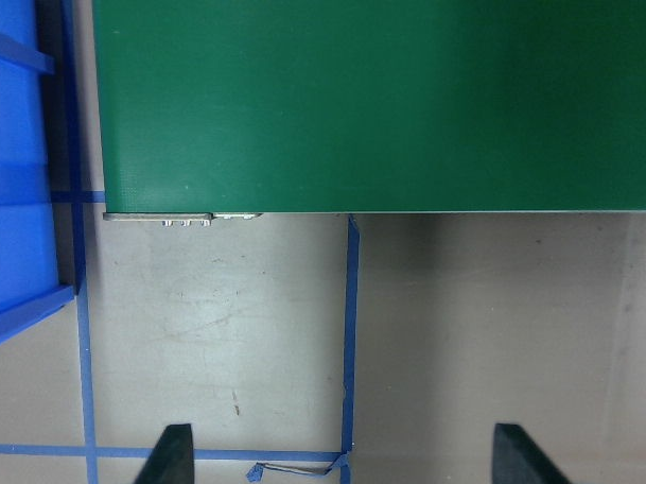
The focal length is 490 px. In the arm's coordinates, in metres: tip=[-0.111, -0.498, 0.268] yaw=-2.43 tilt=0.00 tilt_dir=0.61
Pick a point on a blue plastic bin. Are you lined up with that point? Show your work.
Blue plastic bin: at (15, 289)
Going straight down, the gripper lands at: (327, 286)
Offset right in the picture ≈ -0.233 m
Offset up in the picture ≈ 0.015 m
Picture right, in the arm's axes = (cos(yaw), sin(yaw)) = (cos(-2.43), sin(-2.43)) = (-0.757, -0.653)
Picture up, in the arm's axes = (-sin(yaw), cos(yaw)) = (0.653, -0.757)
Move = offset right × picture right + offset up × picture up = -0.233 × (-0.757, -0.653) + 0.015 × (0.653, -0.757) = (0.186, 0.141) m
New position = tip + move = (-0.111, -0.498) + (0.186, 0.141) = (0.075, -0.357) m
Distance to move = √(0.186² + 0.141²) = 0.233 m
Lined up (within 0.02 m)? 0.233 ≥ 0.02, so no
